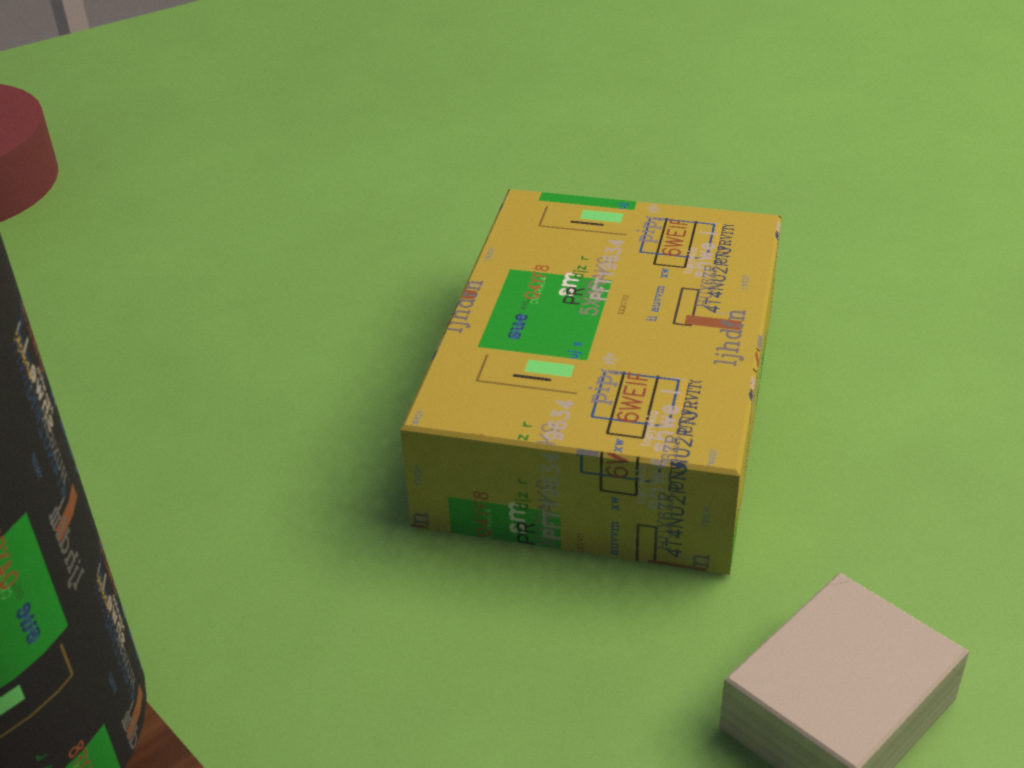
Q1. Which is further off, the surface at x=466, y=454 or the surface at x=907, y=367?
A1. the surface at x=907, y=367

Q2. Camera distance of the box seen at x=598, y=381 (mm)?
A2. about 282 mm

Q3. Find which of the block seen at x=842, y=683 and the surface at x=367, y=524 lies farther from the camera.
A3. the surface at x=367, y=524

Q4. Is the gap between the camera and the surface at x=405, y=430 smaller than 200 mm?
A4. no

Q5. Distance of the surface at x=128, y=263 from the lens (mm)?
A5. about 373 mm

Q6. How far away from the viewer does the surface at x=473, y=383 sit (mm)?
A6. about 283 mm

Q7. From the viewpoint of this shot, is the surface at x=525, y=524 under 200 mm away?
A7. no

